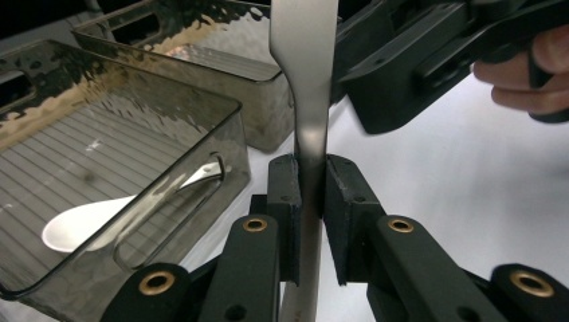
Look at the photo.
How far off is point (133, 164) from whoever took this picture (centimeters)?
Roughly 27.1 centimeters.
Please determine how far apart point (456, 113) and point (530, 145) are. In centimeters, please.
About 7.1 centimeters, straight-line.
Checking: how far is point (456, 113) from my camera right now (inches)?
Point (456, 113) sits about 12.2 inches away.
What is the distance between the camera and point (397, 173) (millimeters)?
Roughly 253 millimeters from the viewpoint.
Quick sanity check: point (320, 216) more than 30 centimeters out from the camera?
No.
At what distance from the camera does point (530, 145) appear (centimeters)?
I'd say 27.2 centimeters.
